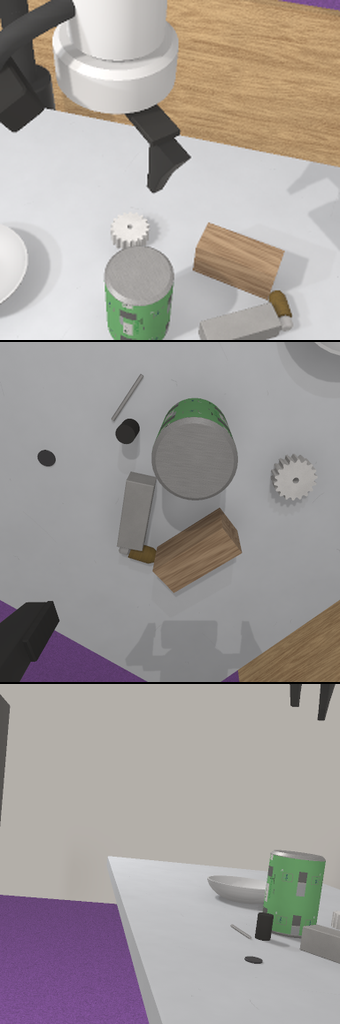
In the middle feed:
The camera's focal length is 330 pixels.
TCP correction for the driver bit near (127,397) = left: 9.7 cm, then up: 2.3 cm
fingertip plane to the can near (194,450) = 19.0 cm
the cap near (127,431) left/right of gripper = left
